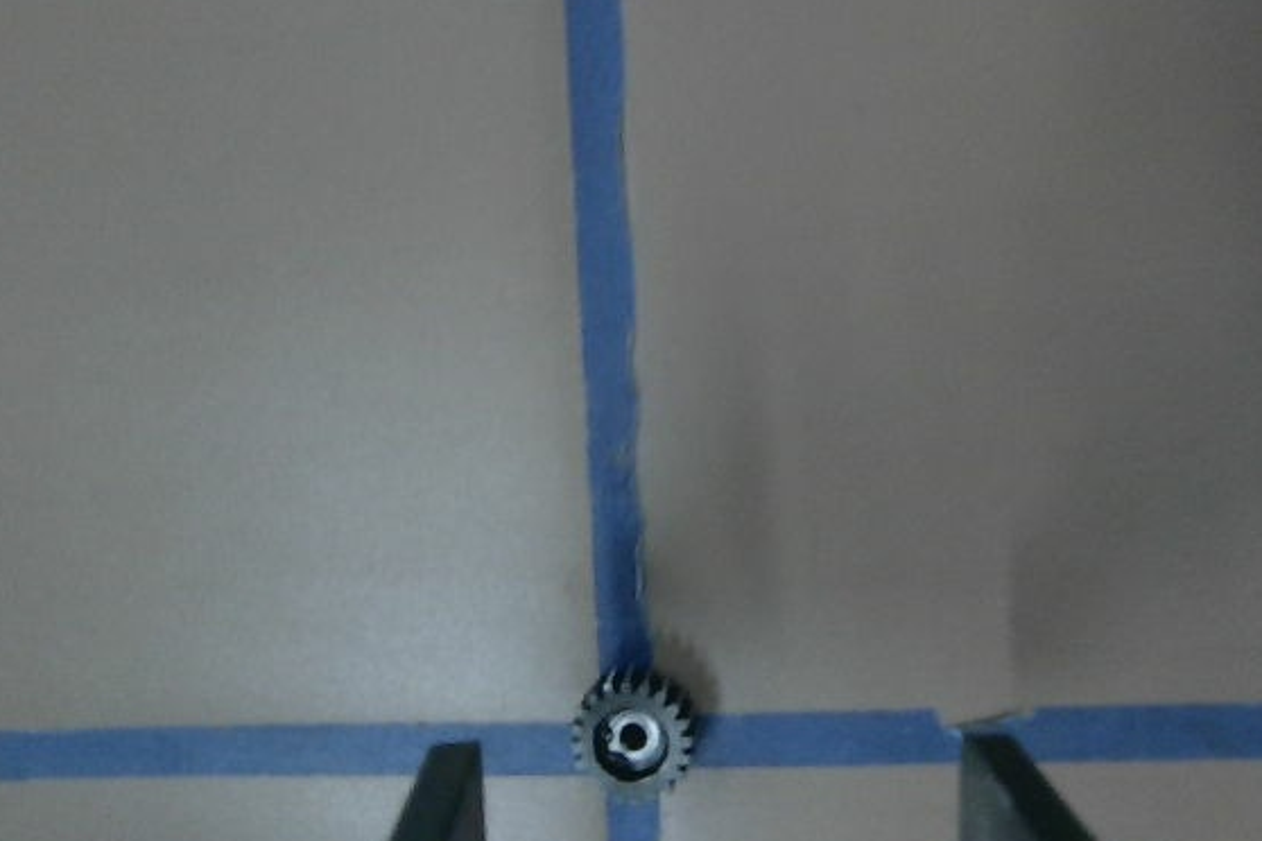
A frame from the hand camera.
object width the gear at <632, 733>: 2 cm
